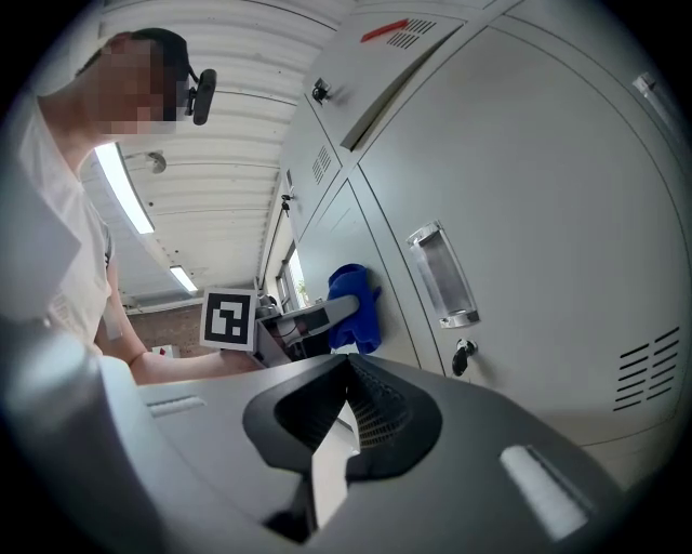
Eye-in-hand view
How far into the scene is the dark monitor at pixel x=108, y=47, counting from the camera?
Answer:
I don't see a dark monitor.
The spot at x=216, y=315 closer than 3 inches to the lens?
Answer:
No
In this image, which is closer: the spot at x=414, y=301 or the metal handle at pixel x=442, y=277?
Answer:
The metal handle at pixel x=442, y=277
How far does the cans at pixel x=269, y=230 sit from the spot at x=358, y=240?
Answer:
The camera can't see the cans from here.
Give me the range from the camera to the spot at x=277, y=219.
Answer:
85.9 inches
